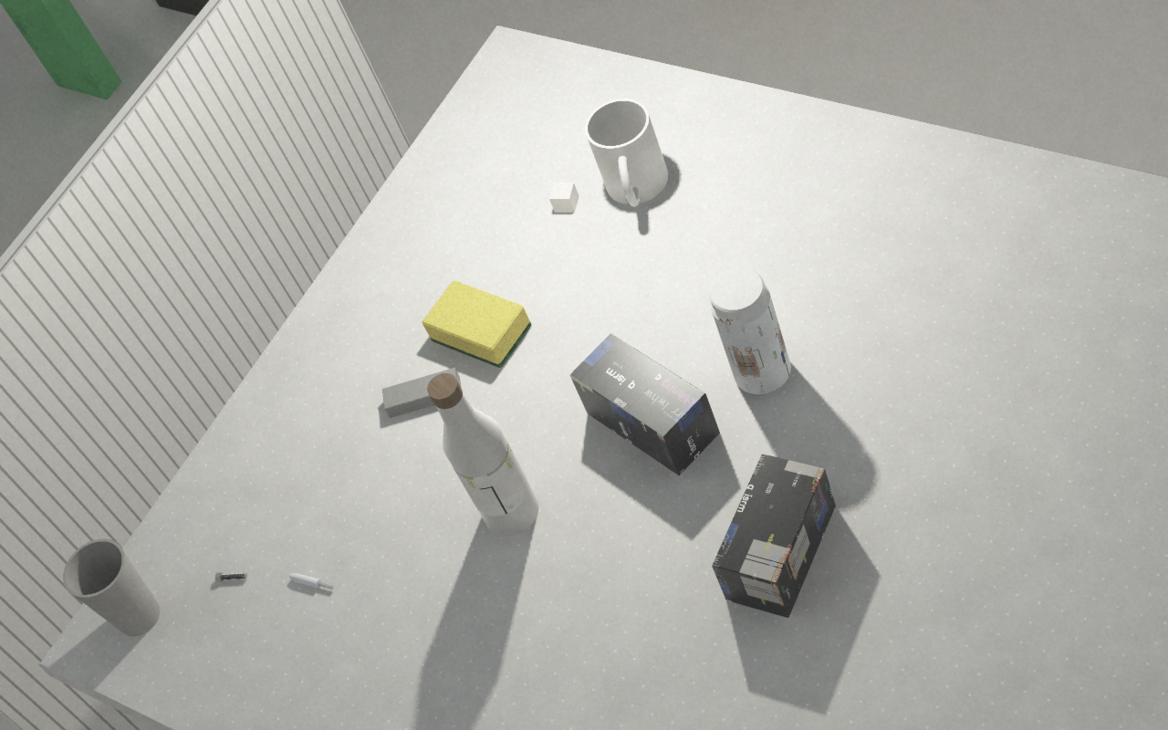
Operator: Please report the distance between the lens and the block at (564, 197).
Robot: Approx. 2.17 metres.
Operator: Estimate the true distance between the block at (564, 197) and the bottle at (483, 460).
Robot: Approx. 0.44 metres.
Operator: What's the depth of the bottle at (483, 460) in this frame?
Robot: Approx. 1.84 metres.
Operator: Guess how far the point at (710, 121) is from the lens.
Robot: Approx. 2.21 metres.
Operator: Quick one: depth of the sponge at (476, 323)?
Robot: Approx. 2.08 metres.
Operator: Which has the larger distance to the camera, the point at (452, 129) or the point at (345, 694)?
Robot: The point at (452, 129).
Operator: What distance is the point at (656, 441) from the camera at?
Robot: Approx. 1.90 metres.
